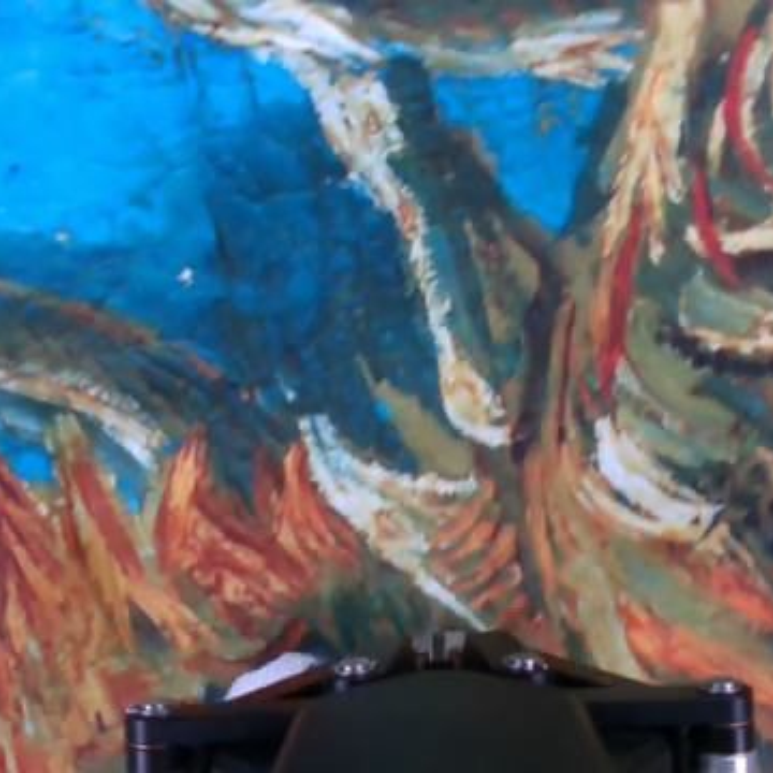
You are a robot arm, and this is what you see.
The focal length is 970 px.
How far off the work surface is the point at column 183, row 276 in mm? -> 0
